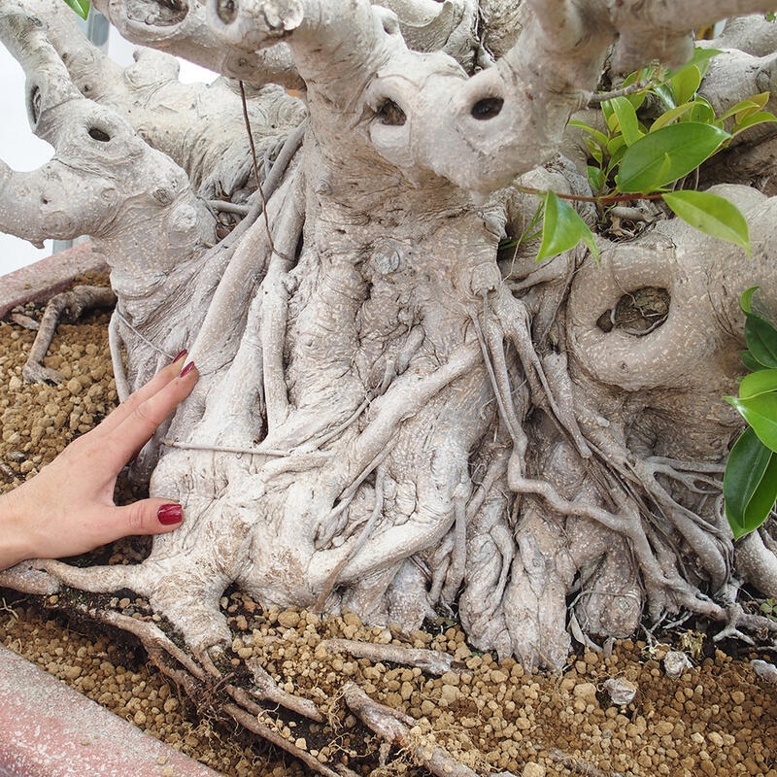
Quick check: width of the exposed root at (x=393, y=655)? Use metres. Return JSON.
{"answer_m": 0.012}
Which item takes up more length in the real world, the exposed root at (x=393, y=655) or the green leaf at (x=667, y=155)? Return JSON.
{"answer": "exposed root"}
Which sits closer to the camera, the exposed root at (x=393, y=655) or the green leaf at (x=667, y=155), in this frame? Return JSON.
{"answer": "green leaf"}
